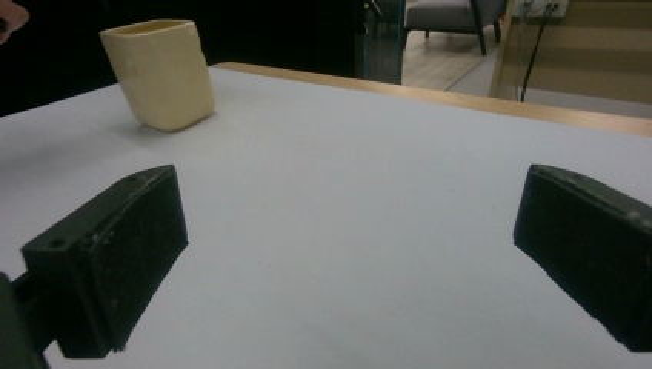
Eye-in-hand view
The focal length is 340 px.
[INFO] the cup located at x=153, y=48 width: 10 centimetres
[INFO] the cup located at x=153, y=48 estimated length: 14 centimetres
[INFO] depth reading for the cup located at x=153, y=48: 34 centimetres
